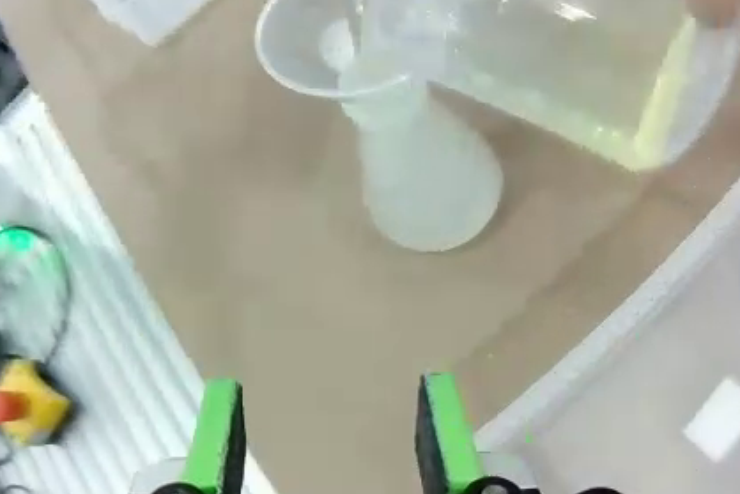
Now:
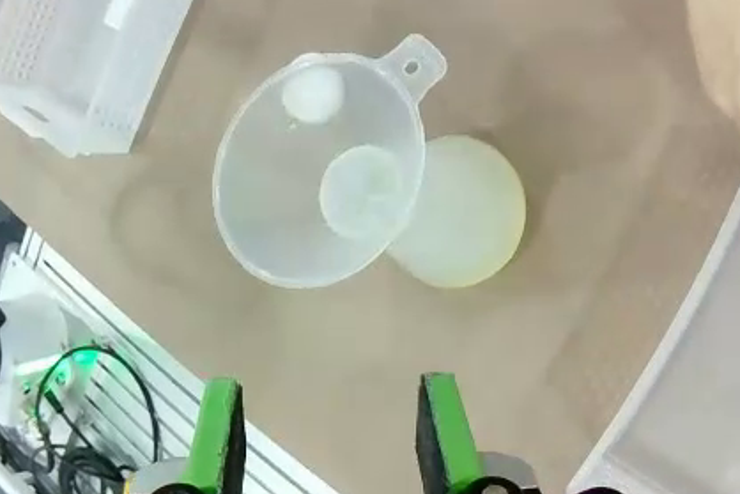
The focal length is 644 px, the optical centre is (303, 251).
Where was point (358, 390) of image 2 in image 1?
[281, 320]
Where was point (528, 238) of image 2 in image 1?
[490, 231]
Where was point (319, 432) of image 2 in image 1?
[228, 350]
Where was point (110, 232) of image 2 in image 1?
[109, 112]
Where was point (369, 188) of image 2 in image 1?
[383, 75]
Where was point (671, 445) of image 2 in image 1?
[566, 467]
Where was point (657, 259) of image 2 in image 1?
[604, 285]
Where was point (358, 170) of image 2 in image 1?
[378, 61]
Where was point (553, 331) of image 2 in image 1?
[486, 320]
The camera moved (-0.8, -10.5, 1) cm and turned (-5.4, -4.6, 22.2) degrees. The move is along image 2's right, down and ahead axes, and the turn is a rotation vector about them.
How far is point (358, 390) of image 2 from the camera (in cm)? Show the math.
Same point in image 1: (281, 320)
Lens distortion: small
Corrected for the turn = (281, 320) rotated by (5.4, 4.6, -22.2) degrees = (347, 254)
Disparity in y = 254 - 390 = -136 px
Pixels from centre = 254 - 251 = 3 px
Depth = (focal length * move down - pixels from centre * move ahead) / disparity = (644 * (-10.5) - 3 * 1) / (-136) = (-6762 - 3) / (-136) = -6765 / (-136) = 49.7 cm
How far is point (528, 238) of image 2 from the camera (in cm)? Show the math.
Same point in image 1: (490, 231)
Lens distortion: too large to triangulate
Estimated depth: about 42.7 cm
